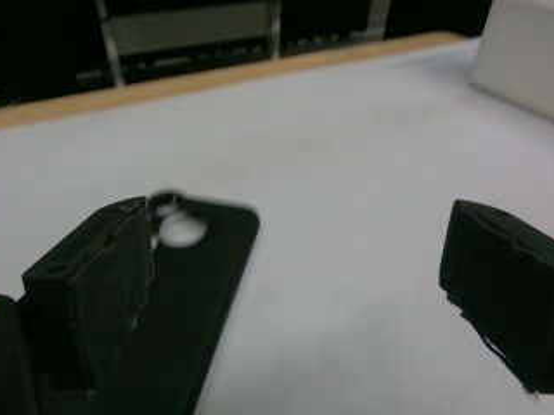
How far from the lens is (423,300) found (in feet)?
0.68

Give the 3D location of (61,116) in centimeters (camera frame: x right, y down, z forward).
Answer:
(-22.5, -9.5, 38.2)

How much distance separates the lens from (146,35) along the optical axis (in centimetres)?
154.7

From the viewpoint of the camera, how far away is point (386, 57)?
50.5cm

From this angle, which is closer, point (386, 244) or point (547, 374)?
point (547, 374)

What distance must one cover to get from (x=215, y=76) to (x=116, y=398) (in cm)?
41.6

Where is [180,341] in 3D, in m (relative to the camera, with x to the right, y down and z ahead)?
(-0.044, 0.062, 0.171)

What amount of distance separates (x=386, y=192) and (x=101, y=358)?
0.788 ft

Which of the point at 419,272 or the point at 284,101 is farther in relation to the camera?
the point at 284,101

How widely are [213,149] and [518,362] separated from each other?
272 millimetres

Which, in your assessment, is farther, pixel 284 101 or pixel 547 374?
pixel 284 101

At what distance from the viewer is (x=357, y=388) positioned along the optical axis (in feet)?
0.55

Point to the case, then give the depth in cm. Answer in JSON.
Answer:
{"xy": [191, 293], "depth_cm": 19.1}

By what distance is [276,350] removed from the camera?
18.0cm

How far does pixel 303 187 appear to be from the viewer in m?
0.28

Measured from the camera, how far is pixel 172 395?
0.15 meters

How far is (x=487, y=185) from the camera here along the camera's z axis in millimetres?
292

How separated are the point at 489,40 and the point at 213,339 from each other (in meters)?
0.41
